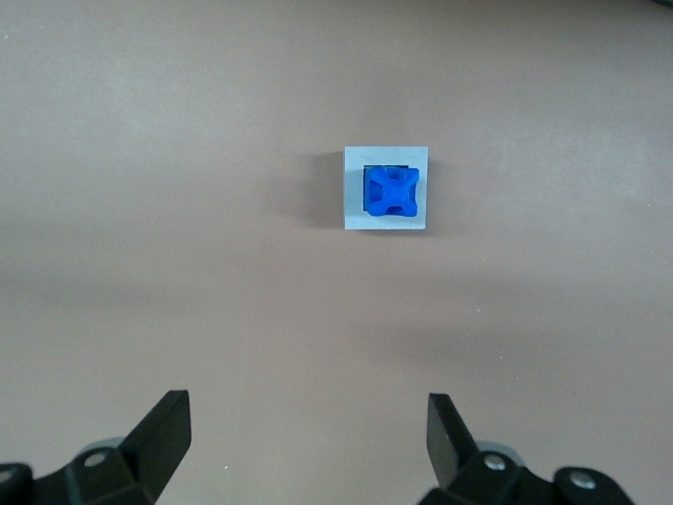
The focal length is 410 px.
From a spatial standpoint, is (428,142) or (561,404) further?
(561,404)

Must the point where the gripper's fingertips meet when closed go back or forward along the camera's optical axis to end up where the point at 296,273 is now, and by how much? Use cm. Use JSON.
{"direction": "forward", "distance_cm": 38.4}

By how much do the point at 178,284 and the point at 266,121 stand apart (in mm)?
242

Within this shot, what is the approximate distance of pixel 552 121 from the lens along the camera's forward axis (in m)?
0.516

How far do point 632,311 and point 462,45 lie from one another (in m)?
0.437

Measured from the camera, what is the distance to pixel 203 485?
59.3 cm

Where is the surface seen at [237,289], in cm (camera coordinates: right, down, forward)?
(-13.9, 4.9, 54.0)

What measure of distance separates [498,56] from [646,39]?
18.6 centimetres

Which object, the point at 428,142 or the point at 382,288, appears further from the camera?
the point at 382,288

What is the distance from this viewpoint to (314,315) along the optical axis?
0.551 metres

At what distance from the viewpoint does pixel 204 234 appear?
52.5 cm

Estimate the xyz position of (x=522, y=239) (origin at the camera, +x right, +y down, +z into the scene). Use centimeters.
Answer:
(24.3, -1.9, 54.3)

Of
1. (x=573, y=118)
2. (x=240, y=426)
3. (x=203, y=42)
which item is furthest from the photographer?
(x=240, y=426)

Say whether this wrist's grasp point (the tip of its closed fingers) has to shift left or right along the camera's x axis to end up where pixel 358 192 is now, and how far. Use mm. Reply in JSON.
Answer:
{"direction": "right", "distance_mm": 28}

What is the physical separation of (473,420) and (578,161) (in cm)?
38.9

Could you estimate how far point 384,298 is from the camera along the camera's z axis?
551 mm

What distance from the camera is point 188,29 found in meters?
0.478

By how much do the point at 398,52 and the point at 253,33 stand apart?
17.5 cm

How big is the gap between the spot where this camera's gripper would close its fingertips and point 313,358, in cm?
41.9

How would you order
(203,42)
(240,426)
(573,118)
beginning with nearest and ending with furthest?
(203,42) → (573,118) → (240,426)

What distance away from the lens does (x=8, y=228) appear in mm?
513

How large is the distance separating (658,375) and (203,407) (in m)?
0.663

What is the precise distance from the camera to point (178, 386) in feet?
1.846

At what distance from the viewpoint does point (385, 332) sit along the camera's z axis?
0.560 meters

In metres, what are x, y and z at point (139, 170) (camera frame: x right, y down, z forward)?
(-0.254, -0.103, 0.506)

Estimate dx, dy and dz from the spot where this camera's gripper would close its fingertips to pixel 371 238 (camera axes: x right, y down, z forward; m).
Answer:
(0.050, -0.073, 0.380)

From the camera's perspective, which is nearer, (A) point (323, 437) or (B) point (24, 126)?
(B) point (24, 126)
